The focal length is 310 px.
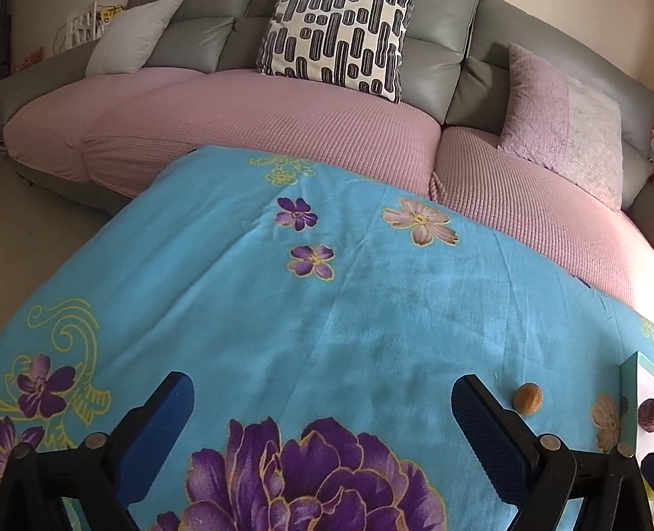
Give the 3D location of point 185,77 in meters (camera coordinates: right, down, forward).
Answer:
(-0.435, -0.594, 0.769)

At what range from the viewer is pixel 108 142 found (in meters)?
0.517

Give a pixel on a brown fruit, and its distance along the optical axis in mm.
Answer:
(527, 399), 186 mm

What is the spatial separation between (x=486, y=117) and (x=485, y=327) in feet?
2.494

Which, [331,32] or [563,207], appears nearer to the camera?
[563,207]

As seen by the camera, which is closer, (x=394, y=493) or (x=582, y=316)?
(x=394, y=493)

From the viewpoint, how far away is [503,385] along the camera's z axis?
0.208 m

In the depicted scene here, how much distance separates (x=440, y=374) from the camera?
209 mm

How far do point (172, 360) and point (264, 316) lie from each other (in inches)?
2.87

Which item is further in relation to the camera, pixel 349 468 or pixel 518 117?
pixel 518 117

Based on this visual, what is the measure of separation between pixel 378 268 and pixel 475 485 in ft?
0.632

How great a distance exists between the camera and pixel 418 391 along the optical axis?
0.197m

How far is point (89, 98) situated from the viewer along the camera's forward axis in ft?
2.049

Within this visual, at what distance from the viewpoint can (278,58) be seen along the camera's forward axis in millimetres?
668

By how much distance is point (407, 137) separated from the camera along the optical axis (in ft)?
1.801

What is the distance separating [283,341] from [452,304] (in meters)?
0.150

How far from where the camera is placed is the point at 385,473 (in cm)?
15.2

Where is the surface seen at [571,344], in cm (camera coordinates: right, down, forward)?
(25.8, 7.8, 24.5)
